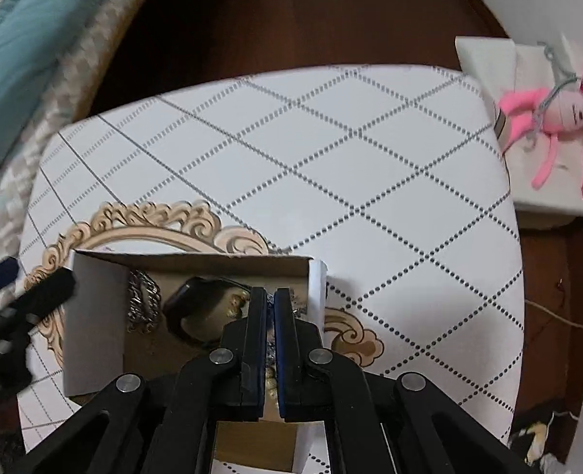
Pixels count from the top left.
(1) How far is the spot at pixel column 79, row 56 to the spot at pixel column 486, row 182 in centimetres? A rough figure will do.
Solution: 65cm
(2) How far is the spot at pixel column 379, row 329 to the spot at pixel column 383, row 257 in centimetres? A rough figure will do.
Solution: 5cm
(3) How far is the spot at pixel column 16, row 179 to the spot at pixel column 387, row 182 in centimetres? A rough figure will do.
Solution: 51cm
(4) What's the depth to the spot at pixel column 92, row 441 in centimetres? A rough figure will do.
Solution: 5cm
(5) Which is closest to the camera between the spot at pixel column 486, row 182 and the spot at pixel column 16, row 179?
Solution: the spot at pixel column 486, row 182
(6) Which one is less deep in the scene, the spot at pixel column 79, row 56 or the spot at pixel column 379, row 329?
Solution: the spot at pixel column 379, row 329
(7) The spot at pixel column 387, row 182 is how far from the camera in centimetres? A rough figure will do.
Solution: 22cm
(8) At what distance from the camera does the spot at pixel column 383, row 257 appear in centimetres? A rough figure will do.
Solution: 21cm
